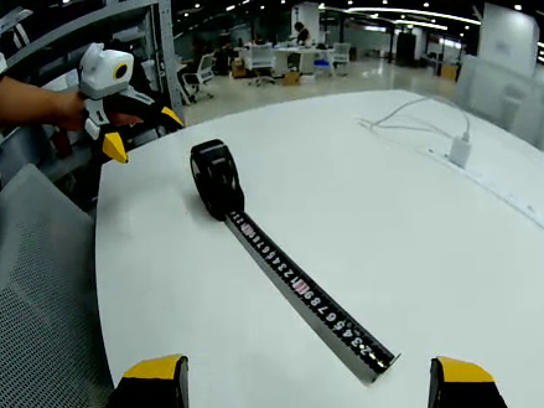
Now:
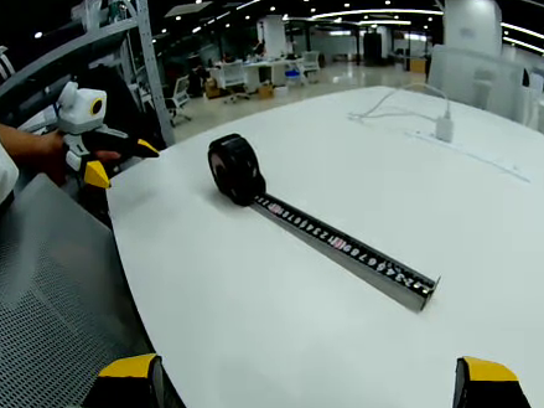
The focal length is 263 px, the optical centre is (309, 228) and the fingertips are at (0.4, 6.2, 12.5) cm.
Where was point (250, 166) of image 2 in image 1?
[226, 180]
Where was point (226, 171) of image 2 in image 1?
[204, 180]
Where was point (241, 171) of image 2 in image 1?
[216, 184]
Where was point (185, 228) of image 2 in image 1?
[160, 234]
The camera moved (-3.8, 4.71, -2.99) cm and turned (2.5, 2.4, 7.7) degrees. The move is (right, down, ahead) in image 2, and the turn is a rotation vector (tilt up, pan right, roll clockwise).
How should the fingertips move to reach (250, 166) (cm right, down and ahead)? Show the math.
Match in image 1: (226, 180)
Lens distortion: small
Corrected for the turn = (226, 180) rotated by (-2.5, -2.4, -7.7) degrees = (209, 203)
Parallax in x = 209 - 250 = -41 px
Pixels from centre = 209 - 309 = -100 px
Depth = (focal length * move right - pixels from centre * move ahead) / parallax = (263 * (-3.8) - (-100) * (-2.99)) / (-41) = (-999.4 - 299) / (-41) = -1298.4 / (-41) = 31.7 cm
Right of the camera ~ -7.3 cm
Down from the camera ~ -7.7 cm
From the fingertips = (right, down, depth) - fingertips = (-7.3, -7.7, 31.7) - (0.4, 6.2, 12.5) = (-7.7, -13.9, 19.2) cm
Between the fingers? no
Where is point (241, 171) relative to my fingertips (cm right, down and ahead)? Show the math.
Match in image 1: (216, 184)
Lens distortion: small
Corrected for the turn = (216, 184) rotated by (-2.5, -2.4, -7.7) degrees = (200, 209)
Parallax in x = 200 - 241 = -41 px
Pixels from centre = 200 - 309 = -109 px
Depth = (focal length * move right - pixels from centre * move ahead) / parallax = (263 * (-3.8) - (-109) * (-2.99)) / (-41) = (-999.4 - 325.91) / (-41) = -1325.31 / (-41) = 32.3 cm
Right of the camera ~ -8.7 cm
Down from the camera ~ -7.3 cm
From the fingertips = (right, down, depth) - fingertips = (-8.7, -7.3, 32.3) - (0.4, 6.2, 12.5) = (-9.1, -13.5, 19.8) cm
Between the fingers? no
